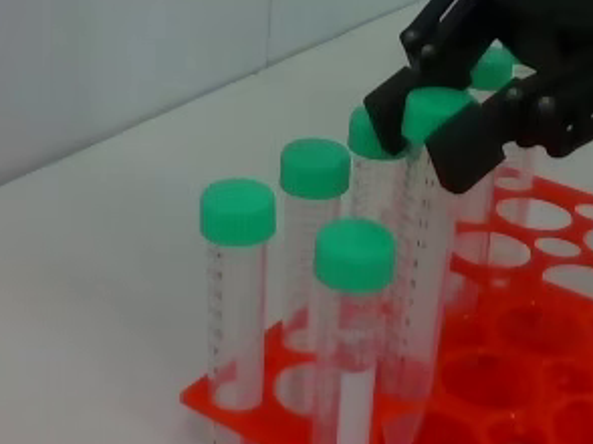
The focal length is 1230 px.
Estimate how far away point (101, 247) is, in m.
0.53
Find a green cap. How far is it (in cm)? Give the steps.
Location: (353, 247)
Opposite edges: (315, 255), (394, 255)
Apparent span = 394 - 315 = 79 px
Actual span: about 2.0 cm
Depth = focal length * actual span / apparent span = 1230 * 2.0 / 79 = 31.1 cm
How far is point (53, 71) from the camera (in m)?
0.59
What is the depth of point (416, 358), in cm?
36.8
